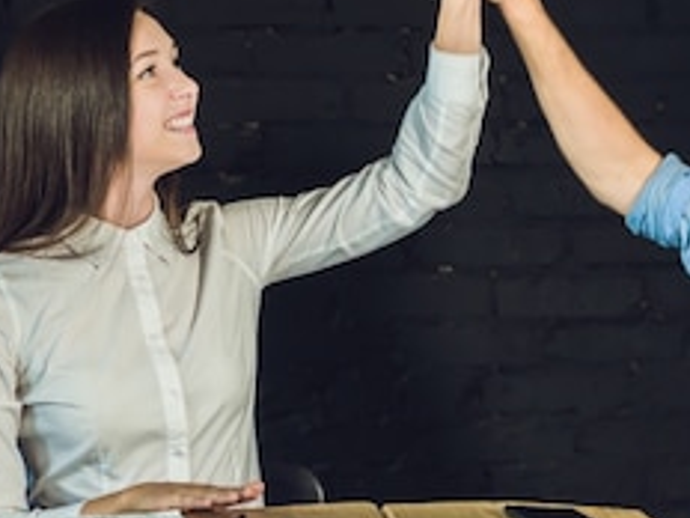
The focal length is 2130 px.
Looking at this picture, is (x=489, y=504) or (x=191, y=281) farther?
(x=191, y=281)

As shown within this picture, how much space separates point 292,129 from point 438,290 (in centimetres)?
40

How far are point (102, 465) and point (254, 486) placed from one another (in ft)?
2.05

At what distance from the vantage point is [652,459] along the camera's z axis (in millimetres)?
3976

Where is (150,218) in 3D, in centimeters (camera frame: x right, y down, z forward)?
(-30, -6, 332)

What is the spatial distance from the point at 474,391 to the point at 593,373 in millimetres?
227

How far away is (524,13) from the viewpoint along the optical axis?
10.5 ft

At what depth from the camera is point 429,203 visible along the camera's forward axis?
330cm

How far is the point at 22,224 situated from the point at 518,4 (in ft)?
2.72

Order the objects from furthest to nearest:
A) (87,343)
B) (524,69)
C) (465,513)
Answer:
1. (524,69)
2. (87,343)
3. (465,513)

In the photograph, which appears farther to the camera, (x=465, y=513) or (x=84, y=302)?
(x=84, y=302)

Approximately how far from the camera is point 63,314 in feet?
10.5

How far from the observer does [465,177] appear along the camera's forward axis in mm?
3269

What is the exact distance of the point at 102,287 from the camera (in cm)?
323

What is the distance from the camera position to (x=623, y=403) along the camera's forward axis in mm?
3962

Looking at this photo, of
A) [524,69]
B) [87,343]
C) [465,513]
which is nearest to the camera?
[465,513]

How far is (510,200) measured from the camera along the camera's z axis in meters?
3.90

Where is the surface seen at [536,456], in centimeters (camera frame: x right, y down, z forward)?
(35, 37, 394)

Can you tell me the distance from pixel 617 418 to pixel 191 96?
1.16 meters

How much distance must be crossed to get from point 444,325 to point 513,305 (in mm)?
133

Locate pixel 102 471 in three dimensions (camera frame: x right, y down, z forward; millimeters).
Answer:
(-367, 322, 3207)

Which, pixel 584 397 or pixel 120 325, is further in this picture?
pixel 584 397

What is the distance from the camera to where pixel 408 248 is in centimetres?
388
